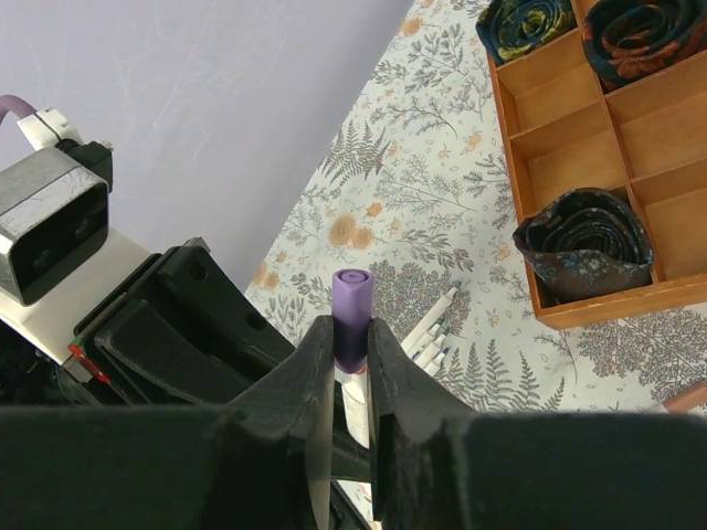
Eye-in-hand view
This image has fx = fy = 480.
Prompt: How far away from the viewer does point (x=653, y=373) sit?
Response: 35.5 cm.

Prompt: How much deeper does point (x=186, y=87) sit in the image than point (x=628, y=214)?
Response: 26.4 cm.

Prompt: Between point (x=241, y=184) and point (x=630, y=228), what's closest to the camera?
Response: Point (x=630, y=228).

